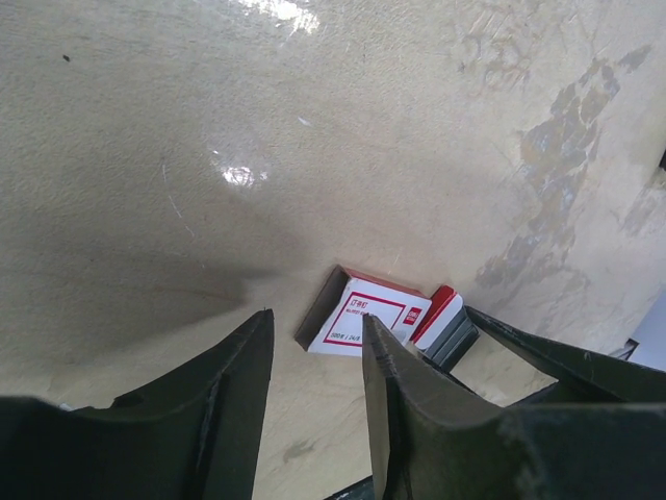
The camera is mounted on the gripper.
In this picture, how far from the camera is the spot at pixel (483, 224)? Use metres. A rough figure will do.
Roughly 0.23 m from the viewpoint.
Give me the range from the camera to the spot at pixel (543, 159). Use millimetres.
The spot at pixel (543, 159) sits about 233 mm away.
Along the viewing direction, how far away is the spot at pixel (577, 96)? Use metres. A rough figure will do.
About 0.22 m.
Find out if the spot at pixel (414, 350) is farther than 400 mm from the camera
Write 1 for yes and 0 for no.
0
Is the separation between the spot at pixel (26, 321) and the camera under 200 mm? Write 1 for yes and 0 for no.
1
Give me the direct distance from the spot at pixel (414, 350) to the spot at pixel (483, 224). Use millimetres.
roughly 83 mm
